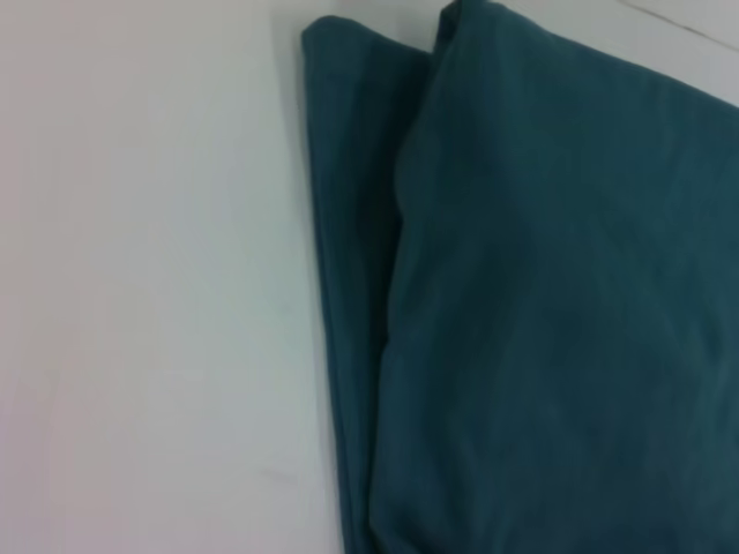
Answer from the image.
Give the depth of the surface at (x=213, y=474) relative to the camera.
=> 184 mm.
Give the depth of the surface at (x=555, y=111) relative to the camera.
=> 247 mm.
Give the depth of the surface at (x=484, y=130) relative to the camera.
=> 220 mm.
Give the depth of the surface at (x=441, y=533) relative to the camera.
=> 193 mm.
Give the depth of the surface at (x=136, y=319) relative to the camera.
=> 188 mm.
